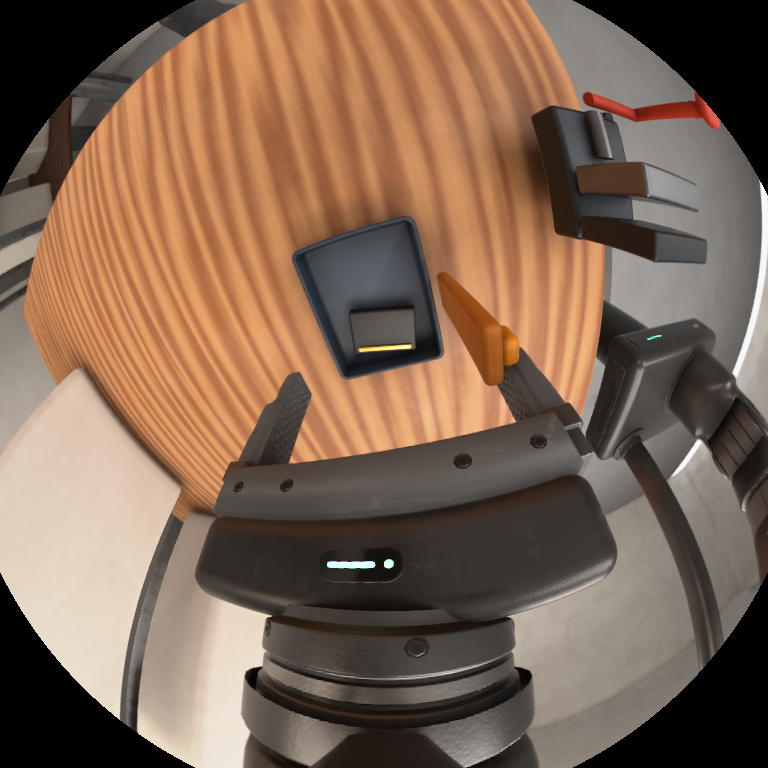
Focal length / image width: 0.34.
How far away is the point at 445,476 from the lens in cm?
5.8

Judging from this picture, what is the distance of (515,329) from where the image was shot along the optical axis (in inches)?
7.71

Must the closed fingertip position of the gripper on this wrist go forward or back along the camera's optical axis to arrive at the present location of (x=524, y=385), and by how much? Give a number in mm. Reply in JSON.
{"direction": "back", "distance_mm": 62}

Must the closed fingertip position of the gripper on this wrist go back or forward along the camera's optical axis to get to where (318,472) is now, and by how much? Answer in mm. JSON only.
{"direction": "back", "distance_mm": 84}

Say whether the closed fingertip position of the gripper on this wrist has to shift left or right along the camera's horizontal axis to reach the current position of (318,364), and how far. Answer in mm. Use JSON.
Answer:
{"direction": "left", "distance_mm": 60}

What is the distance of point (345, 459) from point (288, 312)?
157 mm

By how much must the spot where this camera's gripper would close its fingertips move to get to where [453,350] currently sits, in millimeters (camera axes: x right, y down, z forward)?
(55, -15, 55)

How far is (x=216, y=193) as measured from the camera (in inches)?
5.05

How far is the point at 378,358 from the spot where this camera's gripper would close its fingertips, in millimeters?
57

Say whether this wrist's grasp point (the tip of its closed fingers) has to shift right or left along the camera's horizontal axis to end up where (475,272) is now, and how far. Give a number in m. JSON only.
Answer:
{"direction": "right", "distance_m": 0.065}

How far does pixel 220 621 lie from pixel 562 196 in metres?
0.672

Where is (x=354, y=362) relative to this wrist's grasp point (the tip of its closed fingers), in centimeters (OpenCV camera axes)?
(-2.7, -0.5, 5.9)

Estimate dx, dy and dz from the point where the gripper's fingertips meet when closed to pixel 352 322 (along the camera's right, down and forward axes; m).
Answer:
(-0.026, -0.032, 0.028)

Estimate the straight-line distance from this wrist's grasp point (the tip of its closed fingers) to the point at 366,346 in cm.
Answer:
4.3

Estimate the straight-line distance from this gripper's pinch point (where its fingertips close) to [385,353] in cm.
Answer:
5.6

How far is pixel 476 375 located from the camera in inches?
8.81

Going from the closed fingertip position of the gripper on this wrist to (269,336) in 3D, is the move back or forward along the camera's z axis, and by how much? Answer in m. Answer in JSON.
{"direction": "forward", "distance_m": 0.049}

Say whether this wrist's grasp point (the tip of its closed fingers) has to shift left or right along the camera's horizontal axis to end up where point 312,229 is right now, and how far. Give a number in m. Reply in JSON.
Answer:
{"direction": "left", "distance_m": 0.053}

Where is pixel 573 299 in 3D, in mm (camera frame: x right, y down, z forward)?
(166, -74, 175)

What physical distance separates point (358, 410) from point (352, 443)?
50 millimetres
